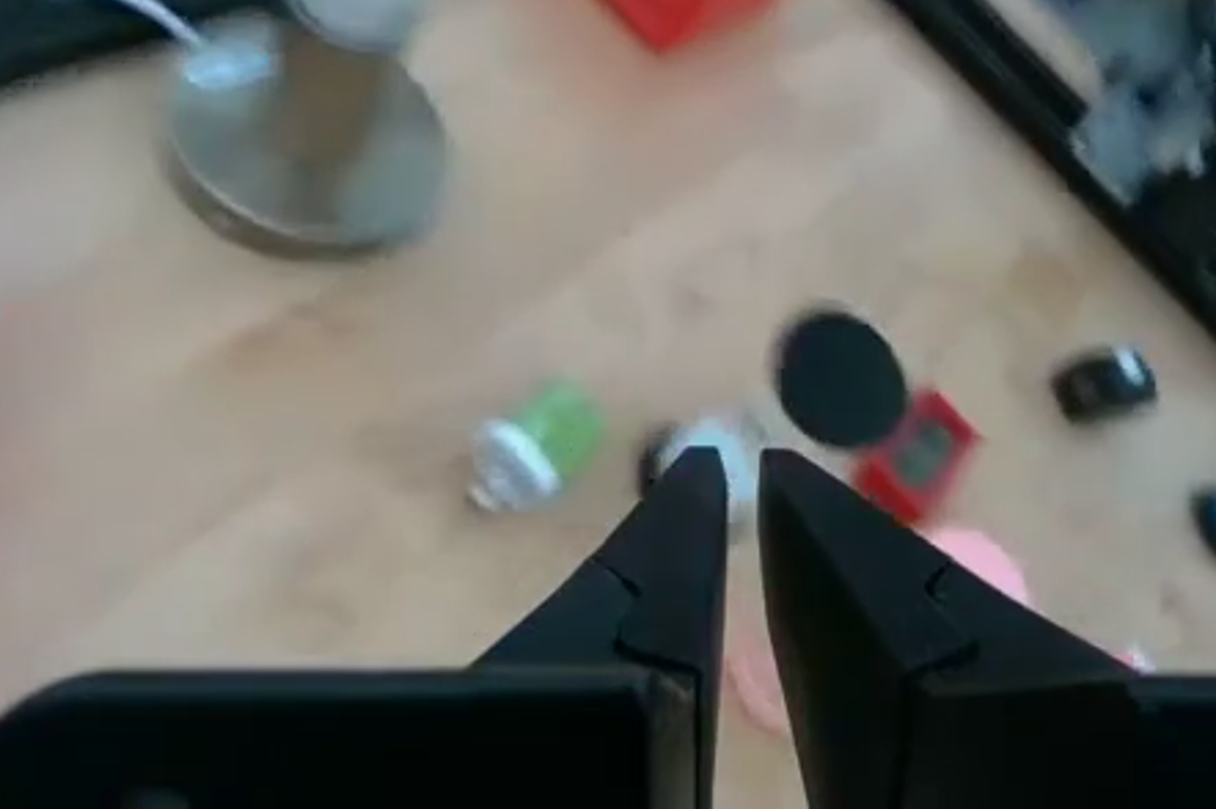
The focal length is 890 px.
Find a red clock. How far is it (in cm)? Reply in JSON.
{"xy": [909, 466], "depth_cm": 37.7}
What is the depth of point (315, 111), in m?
0.289
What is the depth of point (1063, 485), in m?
0.438
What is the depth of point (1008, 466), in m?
0.426
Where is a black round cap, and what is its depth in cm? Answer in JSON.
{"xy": [843, 381], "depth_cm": 40.2}
